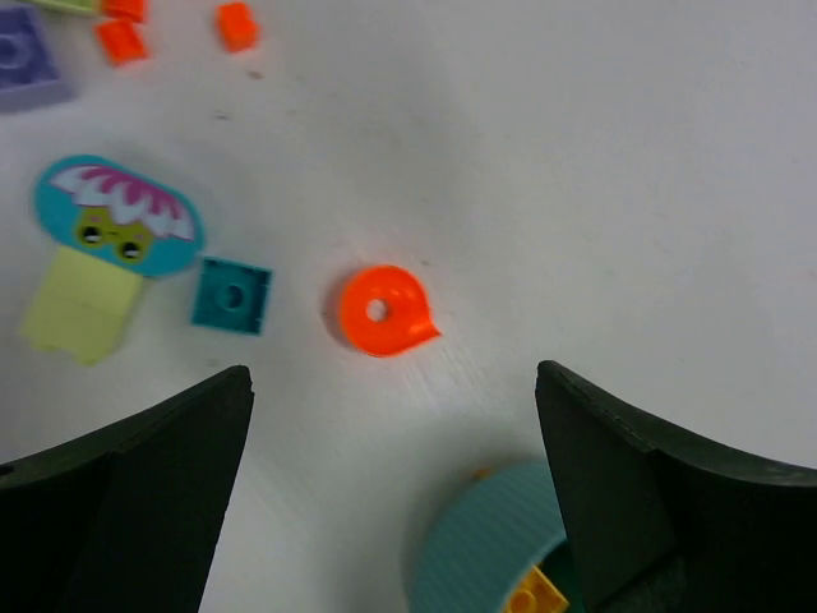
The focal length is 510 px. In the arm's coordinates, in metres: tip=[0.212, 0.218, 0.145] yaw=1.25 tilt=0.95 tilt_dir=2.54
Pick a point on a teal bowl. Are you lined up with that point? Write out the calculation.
Teal bowl: pixel (479, 549)
Spot straight below the gripper: (316, 351)
Error right in the image ≈ 0.065 m
Error up in the image ≈ -0.091 m
Image right, in the arm's axes = (cos(yaw), sin(yaw)) = (cos(1.25), sin(1.25)) = (0.315, 0.949)
Image up, in the arm's axes = (-sin(yaw), cos(yaw)) = (-0.949, 0.315)
Move = error right · image right + error up · image up = 0.065 · (0.315, 0.949) + (-0.091) · (-0.949, 0.315) = (0.107, 0.033) m
Target = tip + move = (0.212, 0.218) + (0.107, 0.033) = (0.319, 0.251) m
Length of the move = √(0.107² + 0.033²) = 0.112 m
Lined up (within 0.02 m)? 0.112 ≥ 0.02, so no
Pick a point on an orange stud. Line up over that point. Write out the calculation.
Orange stud: pixel (379, 310)
Spot straight below the gripper: (316, 351)
Error right in the image ≈ 0.032 m
Error up in the image ≈ 0.021 m
Image right, in the arm's axes = (cos(yaw), sin(yaw)) = (cos(1.25), sin(1.25)) = (0.315, 0.949)
Image up, in the arm's axes = (-sin(yaw), cos(yaw)) = (-0.949, 0.315)
Move = error right · image right + error up · image up = 0.032 · (0.315, 0.949) + 0.021 · (-0.949, 0.315) = (-0.010, 0.037) m
Target = tip + move = (0.212, 0.218) + (-0.010, 0.037) = (0.202, 0.255) m
Length of the move = √((-0.010)² + 0.037²) = 0.038 m
Already lined up (within 0.02 m)? 0.038 ≥ 0.02, so no
